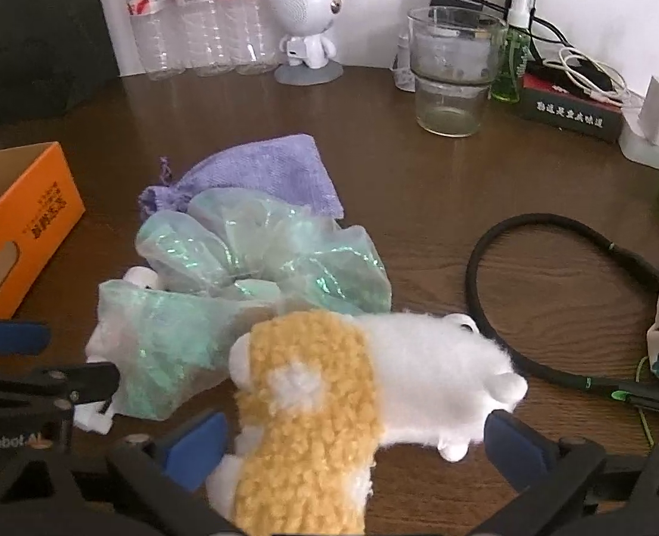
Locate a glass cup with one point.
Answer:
(451, 70)

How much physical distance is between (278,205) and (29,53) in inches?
20.74

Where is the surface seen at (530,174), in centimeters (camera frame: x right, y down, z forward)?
(16.3, -8.0, 33.4)

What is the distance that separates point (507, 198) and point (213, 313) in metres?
0.23

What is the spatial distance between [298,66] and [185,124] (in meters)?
0.15

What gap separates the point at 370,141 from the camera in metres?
0.38

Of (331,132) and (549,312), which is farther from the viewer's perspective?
(331,132)

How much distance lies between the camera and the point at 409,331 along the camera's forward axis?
6.79 inches

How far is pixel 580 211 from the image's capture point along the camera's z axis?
0.30 metres

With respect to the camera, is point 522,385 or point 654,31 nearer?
point 522,385

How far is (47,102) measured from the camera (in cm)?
51.6

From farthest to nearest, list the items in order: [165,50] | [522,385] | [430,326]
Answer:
[165,50]
[430,326]
[522,385]

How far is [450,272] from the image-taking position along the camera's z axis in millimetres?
262

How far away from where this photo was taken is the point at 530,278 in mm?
255

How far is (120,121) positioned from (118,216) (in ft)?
0.68

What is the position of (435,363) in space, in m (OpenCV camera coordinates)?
(0.041, 0.036, 0.163)

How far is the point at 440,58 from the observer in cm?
32.4

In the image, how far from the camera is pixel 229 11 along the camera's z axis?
1.512ft

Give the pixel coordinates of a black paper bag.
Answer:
(31, 5)
